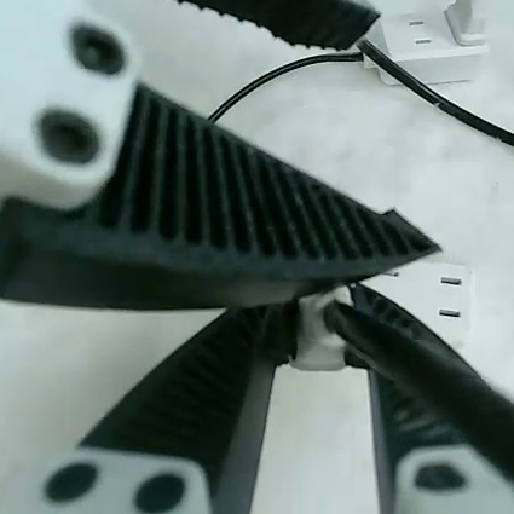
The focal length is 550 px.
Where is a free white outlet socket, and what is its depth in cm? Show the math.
Pixel: (417, 41)
Opposite edges: (392, 16), (472, 78)
Span in the image = √((472 − 392)² + (78 − 16)²) = 101 px
Physical span ≈ 4.7 cm
Depth = focal length × physical span ÷ span in the image = 550 × 4.7 ÷ 101 = 25.6 cm
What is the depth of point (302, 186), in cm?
8.6
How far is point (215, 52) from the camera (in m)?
0.269
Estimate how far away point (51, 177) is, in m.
0.053
